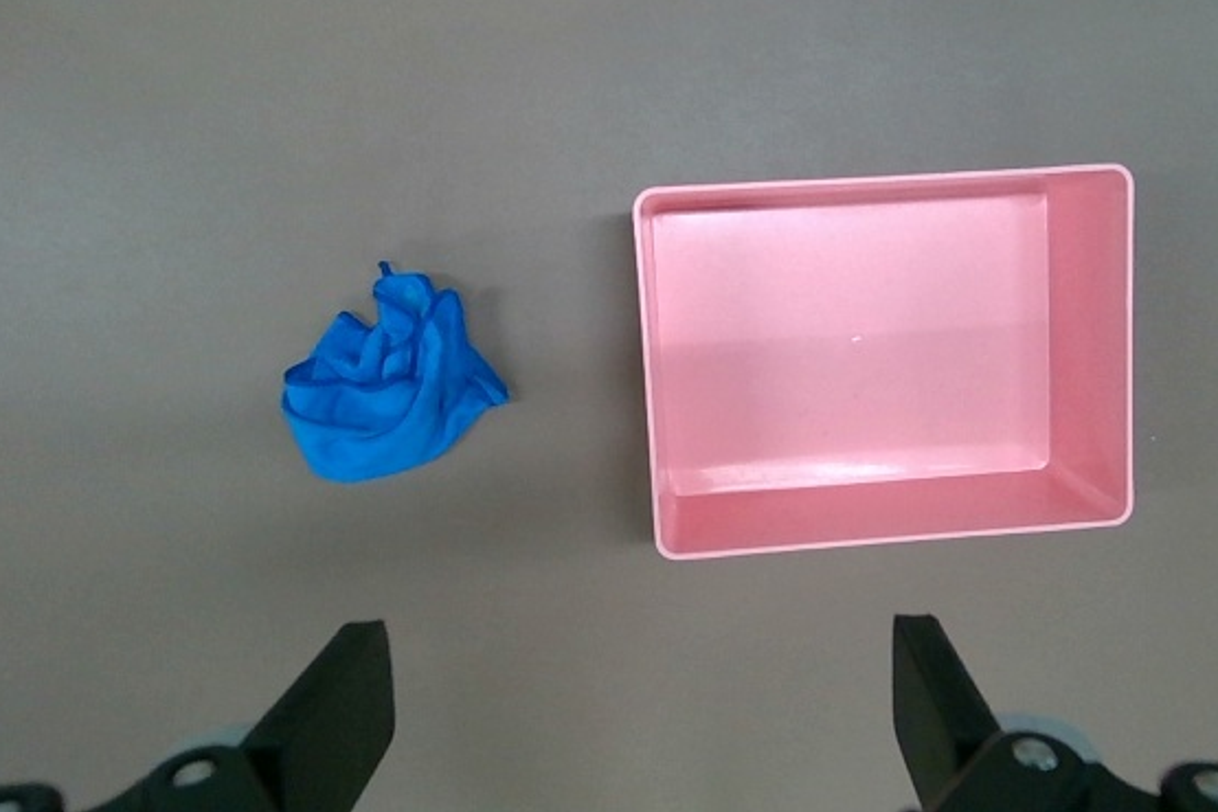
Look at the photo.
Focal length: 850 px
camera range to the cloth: 23.8 inches
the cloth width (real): 5.9 inches
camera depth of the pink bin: 25.4 inches
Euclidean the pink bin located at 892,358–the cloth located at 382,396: 14.7 inches
